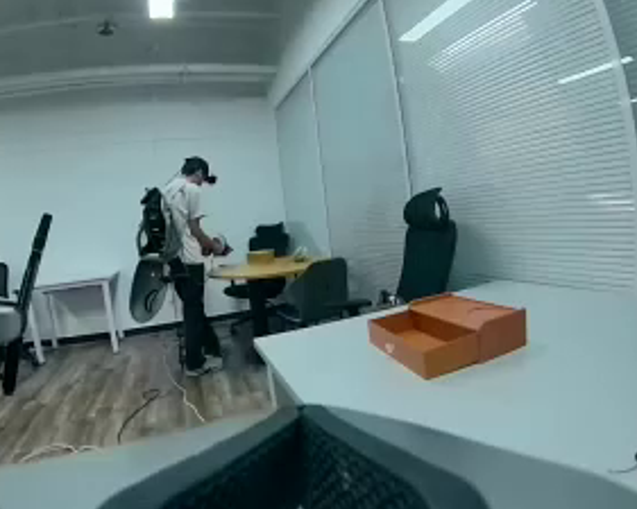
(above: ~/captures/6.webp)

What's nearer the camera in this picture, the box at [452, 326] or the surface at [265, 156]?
the box at [452, 326]

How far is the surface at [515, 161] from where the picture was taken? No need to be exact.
around 4 feet

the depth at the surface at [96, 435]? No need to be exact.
around 5 feet

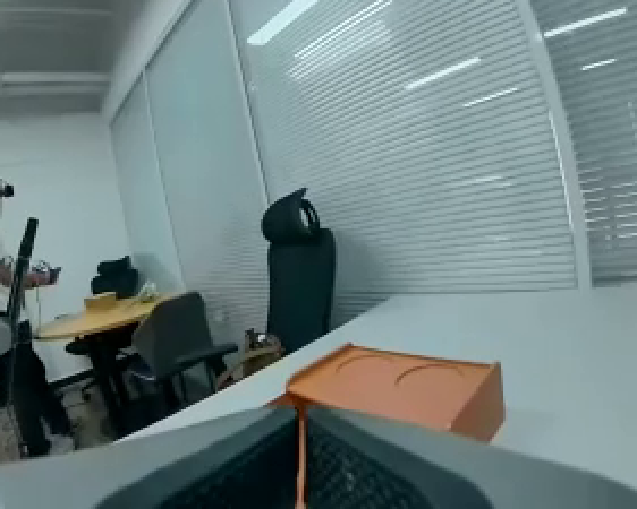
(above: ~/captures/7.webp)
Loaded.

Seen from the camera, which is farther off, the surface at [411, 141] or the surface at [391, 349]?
the surface at [411, 141]

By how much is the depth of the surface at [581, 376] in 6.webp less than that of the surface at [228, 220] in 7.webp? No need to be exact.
4 feet

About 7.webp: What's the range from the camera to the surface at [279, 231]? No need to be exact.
around 4 feet

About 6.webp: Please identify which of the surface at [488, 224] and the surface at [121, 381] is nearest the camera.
the surface at [488, 224]

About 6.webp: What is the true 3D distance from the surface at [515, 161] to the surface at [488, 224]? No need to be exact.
around 1 foot

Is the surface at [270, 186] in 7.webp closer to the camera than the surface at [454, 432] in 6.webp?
no

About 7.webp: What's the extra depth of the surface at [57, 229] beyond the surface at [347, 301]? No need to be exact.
around 5 feet

